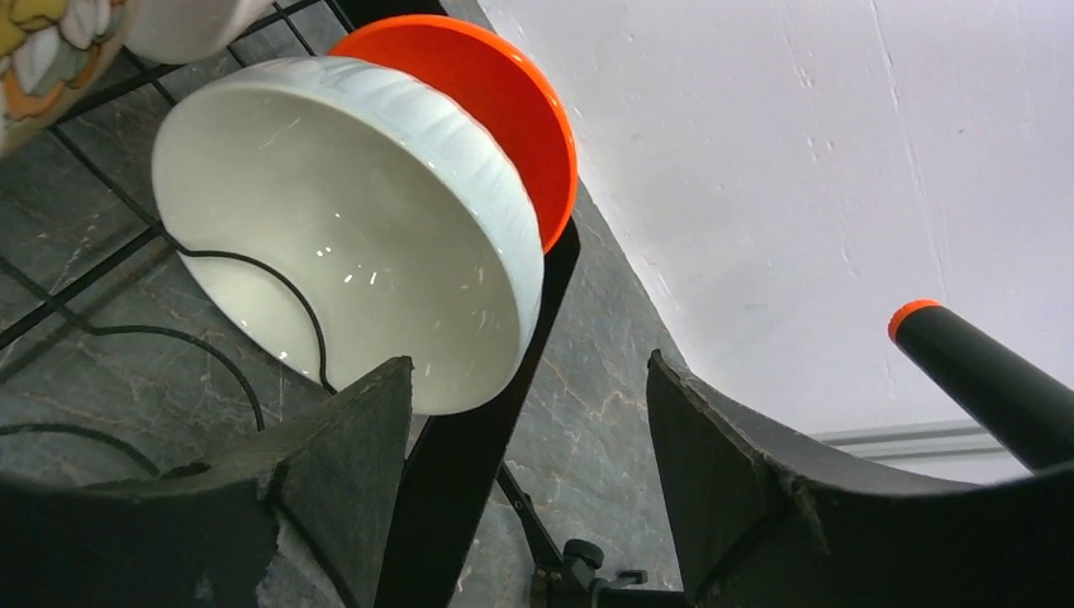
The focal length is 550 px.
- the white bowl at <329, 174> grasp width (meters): 0.103
